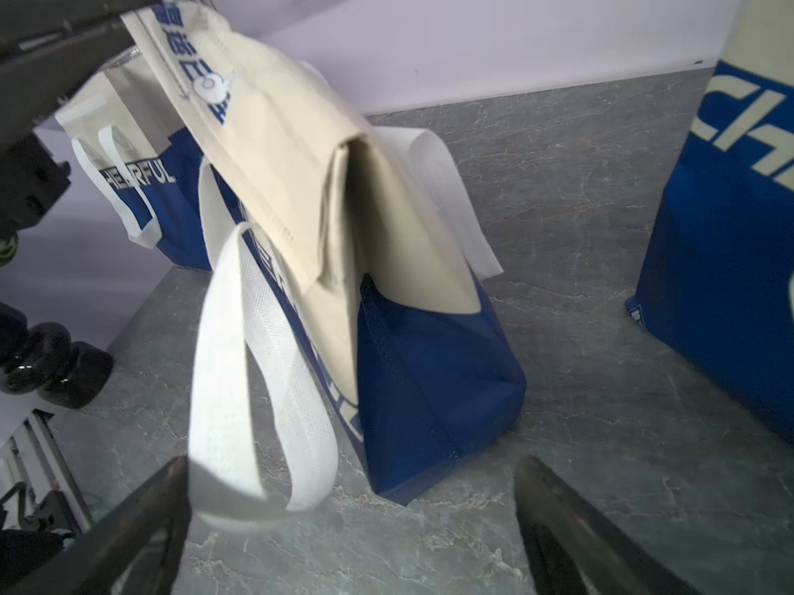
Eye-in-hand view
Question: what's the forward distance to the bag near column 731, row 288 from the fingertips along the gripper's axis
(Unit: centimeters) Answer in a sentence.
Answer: The axial distance from the jaws to the bag near column 731, row 288 is 9.1 centimeters.

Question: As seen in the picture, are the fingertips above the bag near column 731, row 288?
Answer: No.

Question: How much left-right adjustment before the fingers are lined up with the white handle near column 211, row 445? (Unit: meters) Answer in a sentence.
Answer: In the left-right direction, the white handle near column 211, row 445 is displaced from the claw by 0.038 meters to the left.

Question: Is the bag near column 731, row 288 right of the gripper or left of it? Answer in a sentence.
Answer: Compared with the jaws, the bag near column 731, row 288 is off to the right.

